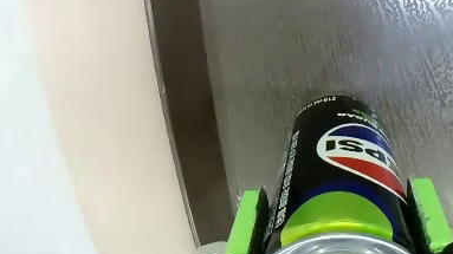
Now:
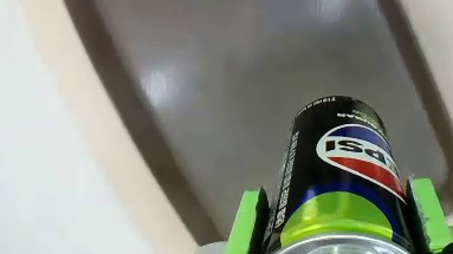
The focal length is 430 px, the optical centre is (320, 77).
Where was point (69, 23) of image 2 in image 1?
out of view
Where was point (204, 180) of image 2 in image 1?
hidden
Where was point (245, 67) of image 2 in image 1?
[435, 102]
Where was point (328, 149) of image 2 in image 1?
moved
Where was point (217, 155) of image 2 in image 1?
hidden
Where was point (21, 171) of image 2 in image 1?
out of view
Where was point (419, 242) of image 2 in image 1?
on the gripper
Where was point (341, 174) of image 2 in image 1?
on the gripper
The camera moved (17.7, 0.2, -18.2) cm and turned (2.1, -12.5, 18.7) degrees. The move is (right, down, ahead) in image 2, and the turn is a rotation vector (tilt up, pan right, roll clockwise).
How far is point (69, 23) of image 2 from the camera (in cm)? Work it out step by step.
Match in image 1: out of view, so can't triangulate
Estimated depth ≈ 39.6 cm
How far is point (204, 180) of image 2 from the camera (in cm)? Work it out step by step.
Match in image 1: hidden, so can't triangulate
Estimated depth ≈ 42.5 cm
